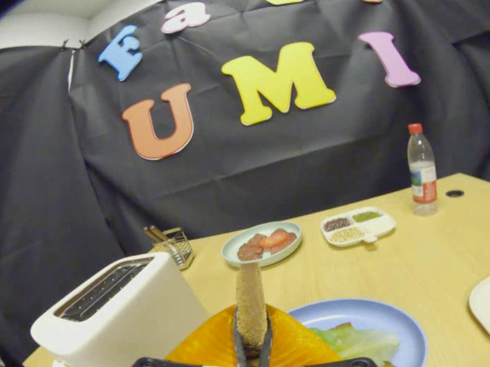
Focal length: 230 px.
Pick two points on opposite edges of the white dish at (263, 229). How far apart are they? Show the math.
True size ≈ 20.1 cm
Edges: (223, 258), (301, 232)
Size in the image = √((301 − 223)² + (258 − 232)²) = 82 px
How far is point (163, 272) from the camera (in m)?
0.23
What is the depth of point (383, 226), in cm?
46.5
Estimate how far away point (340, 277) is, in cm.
36.0
